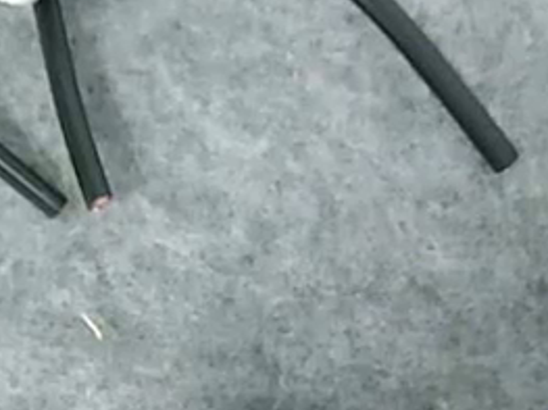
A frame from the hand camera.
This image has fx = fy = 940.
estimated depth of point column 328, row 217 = 14 cm
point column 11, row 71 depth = 14 cm
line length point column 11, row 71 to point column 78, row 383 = 5 cm
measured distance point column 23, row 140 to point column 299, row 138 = 4 cm
